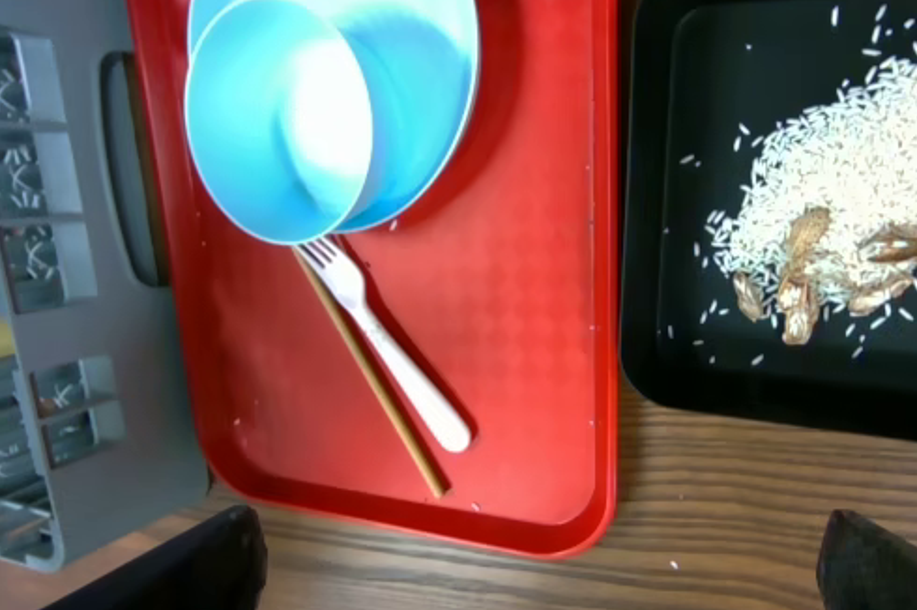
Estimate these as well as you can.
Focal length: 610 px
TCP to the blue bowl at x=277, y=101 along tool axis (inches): 11.7
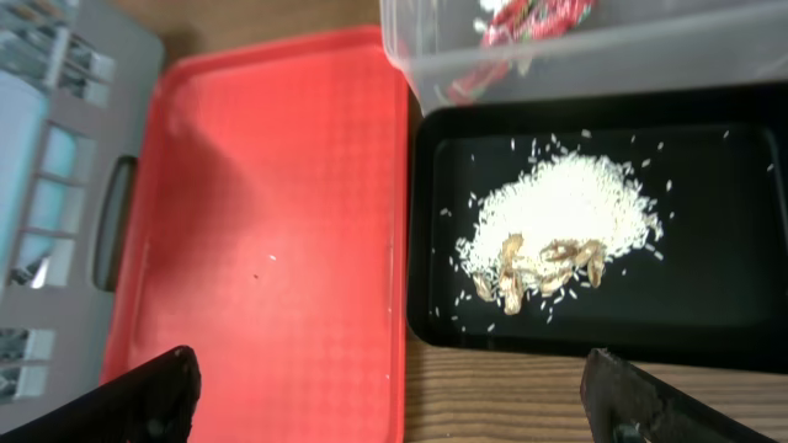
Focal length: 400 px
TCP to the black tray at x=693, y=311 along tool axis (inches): 6.1
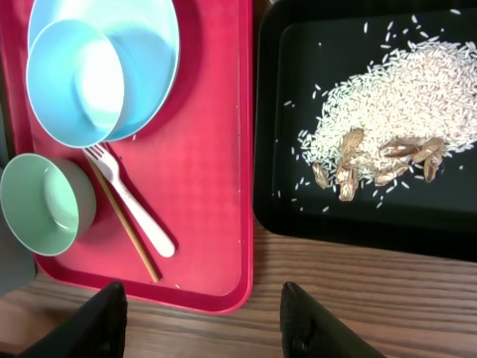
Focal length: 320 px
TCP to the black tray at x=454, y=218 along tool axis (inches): 5.9
